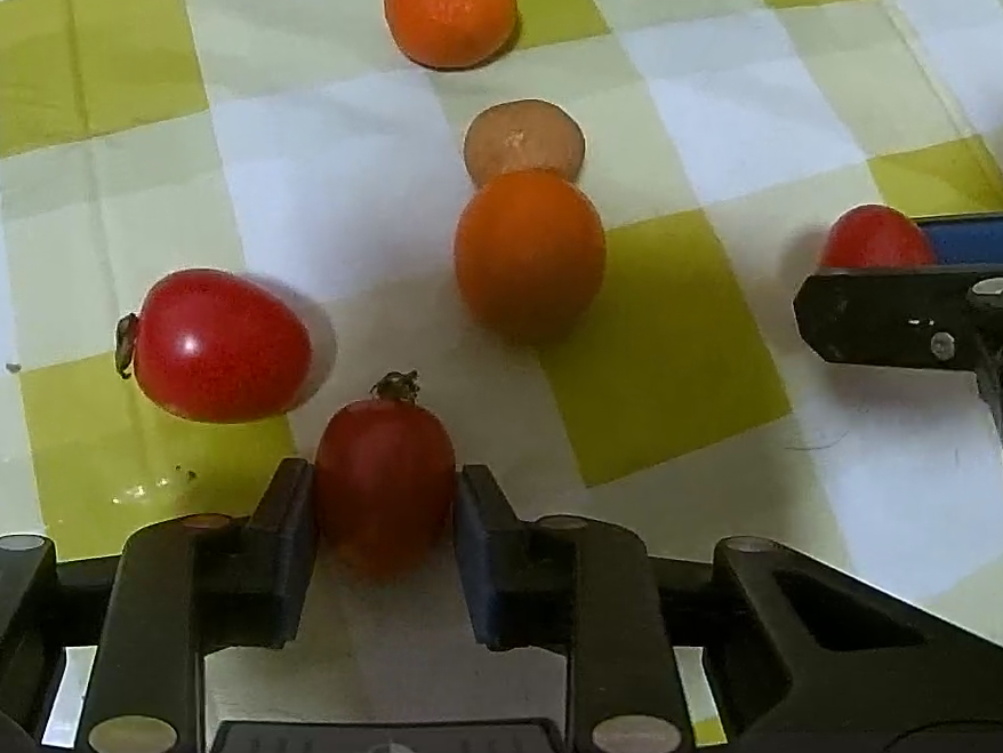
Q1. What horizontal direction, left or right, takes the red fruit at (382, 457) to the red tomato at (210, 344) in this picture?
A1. Left.

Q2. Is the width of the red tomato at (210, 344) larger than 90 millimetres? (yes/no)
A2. No.

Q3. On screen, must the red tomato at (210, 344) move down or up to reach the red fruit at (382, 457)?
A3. Down.

